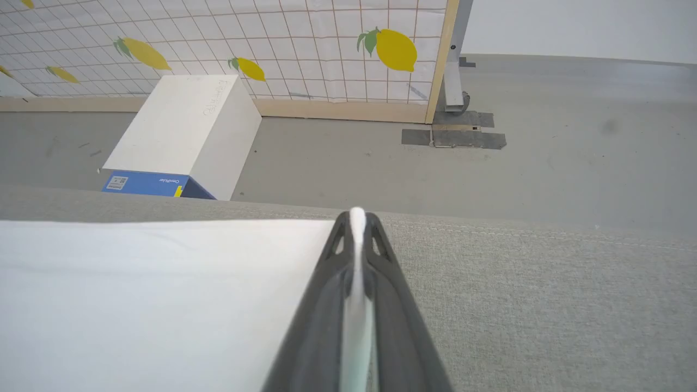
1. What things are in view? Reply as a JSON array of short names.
["gripper fingers", "white sheet or cloth", "grey textured surface", "box", "patterned panel", "metal support", "dark tape", "grey floor"]
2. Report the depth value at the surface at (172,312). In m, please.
Somewhere near 0.173 meters.
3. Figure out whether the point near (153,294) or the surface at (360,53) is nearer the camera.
The point near (153,294) is closer.
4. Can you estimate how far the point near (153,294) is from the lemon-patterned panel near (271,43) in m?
Looks like 0.535 meters.
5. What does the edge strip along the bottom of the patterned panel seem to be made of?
Light wood
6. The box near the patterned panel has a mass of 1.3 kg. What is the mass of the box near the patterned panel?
1.3 kg
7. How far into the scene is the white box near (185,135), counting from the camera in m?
Roughly 0.568 meters from the viewpoint.
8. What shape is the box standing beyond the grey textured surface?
It is a rectangular block with flat sides and straight edges.
